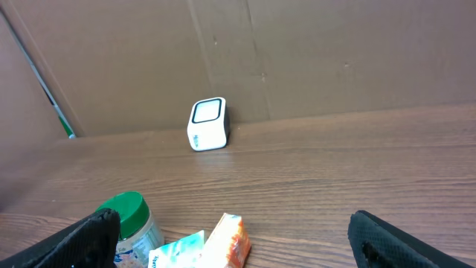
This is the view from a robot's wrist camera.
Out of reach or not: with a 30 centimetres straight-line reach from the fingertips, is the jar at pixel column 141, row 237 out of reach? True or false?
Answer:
False
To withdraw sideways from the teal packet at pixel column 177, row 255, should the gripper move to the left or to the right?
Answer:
right
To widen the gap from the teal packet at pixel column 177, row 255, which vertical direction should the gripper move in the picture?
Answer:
up
